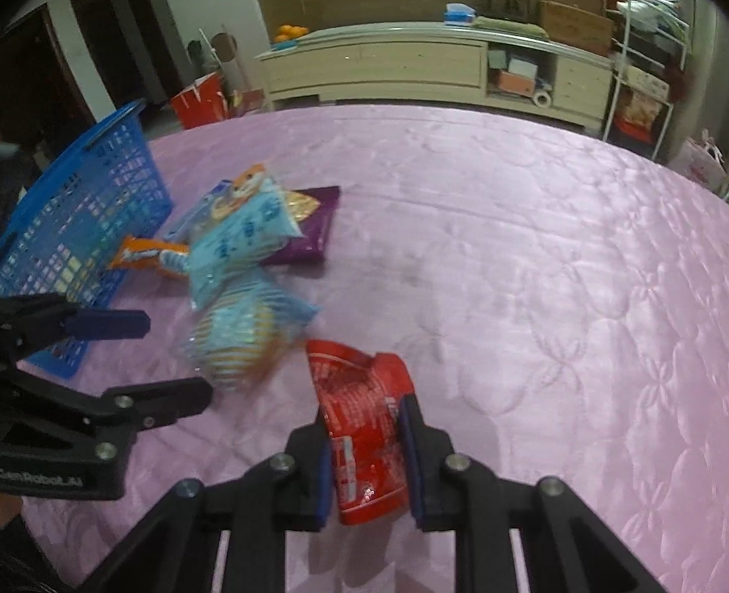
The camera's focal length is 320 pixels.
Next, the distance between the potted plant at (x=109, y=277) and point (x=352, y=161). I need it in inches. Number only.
can't see any potted plant
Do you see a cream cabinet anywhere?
yep
